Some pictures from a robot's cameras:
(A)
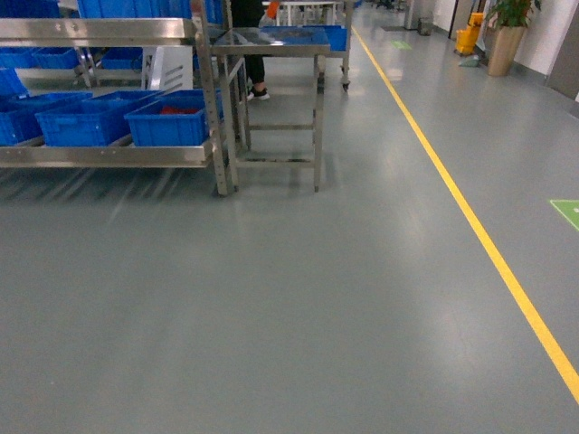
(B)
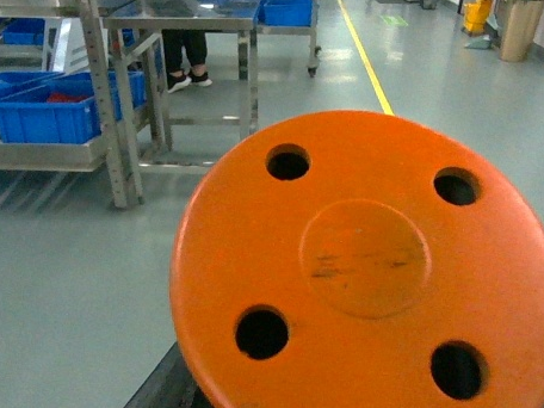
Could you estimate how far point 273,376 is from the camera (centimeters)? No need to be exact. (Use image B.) 7
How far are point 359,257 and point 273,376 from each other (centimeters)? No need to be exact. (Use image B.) 2
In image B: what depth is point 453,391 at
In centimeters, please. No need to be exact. 8
